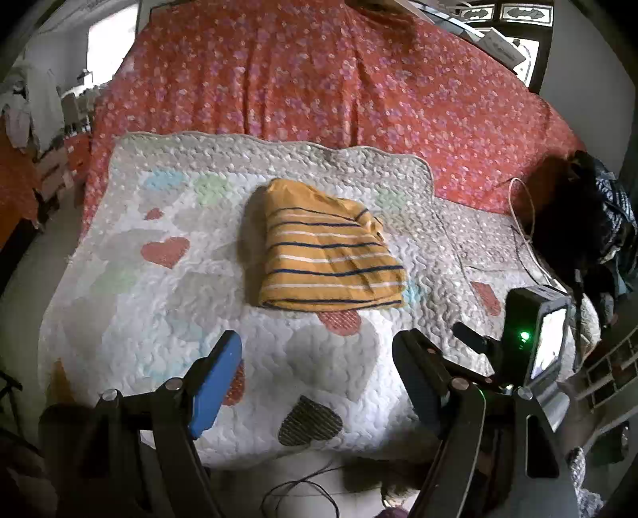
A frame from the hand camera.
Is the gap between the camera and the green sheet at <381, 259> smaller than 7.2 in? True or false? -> not found
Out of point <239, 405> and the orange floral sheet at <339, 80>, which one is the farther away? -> orange floral sheet at <339, 80>
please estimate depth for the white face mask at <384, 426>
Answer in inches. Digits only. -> not in frame
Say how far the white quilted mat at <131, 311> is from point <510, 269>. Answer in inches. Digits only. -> 31.5
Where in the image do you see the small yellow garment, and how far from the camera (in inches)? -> <325, 249>, 13.1 in
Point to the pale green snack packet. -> not in this picture
